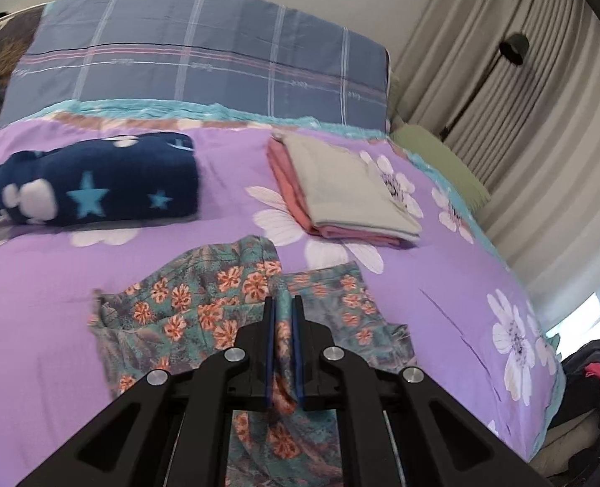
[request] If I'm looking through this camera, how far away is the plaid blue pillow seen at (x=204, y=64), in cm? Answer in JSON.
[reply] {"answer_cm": 60.6}
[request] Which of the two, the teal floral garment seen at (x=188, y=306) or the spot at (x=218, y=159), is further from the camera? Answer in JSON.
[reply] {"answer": "spot at (x=218, y=159)"}
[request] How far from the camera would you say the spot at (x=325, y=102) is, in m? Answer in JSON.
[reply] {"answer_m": 0.878}
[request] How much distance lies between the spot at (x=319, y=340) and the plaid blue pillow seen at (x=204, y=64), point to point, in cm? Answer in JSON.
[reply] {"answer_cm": 82.9}
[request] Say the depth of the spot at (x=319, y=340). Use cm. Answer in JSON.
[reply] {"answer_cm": 9.0}
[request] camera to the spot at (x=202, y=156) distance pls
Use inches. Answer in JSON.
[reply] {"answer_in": 18.9}
